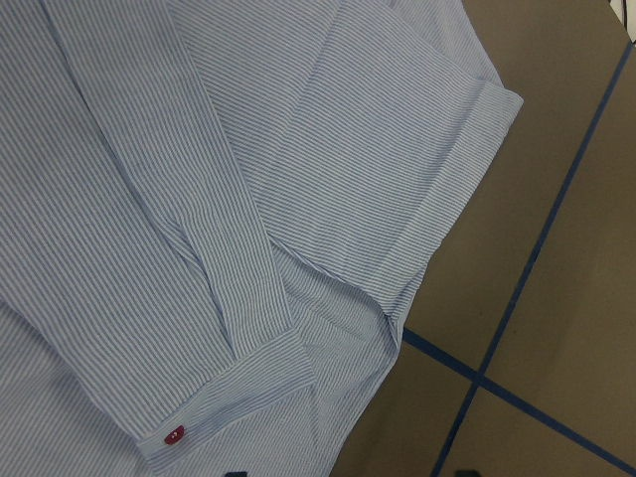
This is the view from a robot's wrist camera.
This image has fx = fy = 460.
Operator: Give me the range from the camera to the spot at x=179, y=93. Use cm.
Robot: ~26.5 cm
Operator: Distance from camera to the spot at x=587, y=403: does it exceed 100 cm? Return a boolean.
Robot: false
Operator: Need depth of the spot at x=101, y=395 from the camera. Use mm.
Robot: ~247 mm
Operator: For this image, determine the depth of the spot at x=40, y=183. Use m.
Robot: ~0.236 m
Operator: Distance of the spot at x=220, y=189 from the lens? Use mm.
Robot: ~280 mm
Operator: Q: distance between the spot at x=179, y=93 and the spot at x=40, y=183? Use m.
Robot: ~0.088 m
